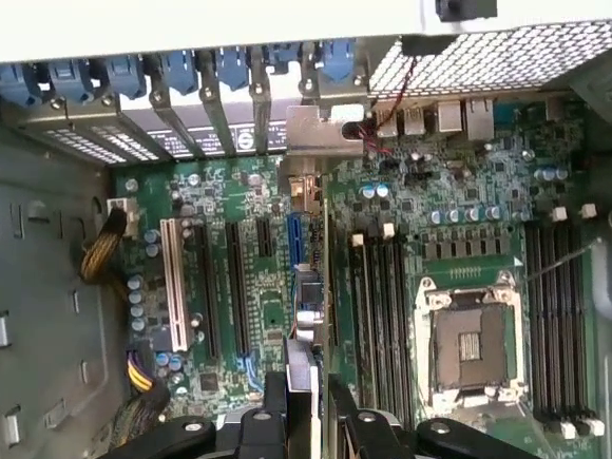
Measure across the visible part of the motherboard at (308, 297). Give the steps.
True size ≈ 31.9 cm
Edges: (128, 303), (591, 289)
Apparent size = √((591 - 128)² + (303 - 289)²) = 463 px
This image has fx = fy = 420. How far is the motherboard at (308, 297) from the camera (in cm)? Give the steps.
Distance = focal length · true size / apparent size = 420 · 31.9 / 463 = 28.9 cm
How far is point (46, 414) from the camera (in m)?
0.184
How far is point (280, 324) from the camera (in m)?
0.283
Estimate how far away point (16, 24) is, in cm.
12.1
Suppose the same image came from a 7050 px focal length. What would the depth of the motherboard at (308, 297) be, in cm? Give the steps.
Distance = focal length · true size / apparent size = 7050 · 31.9 / 463 = 485.7 cm
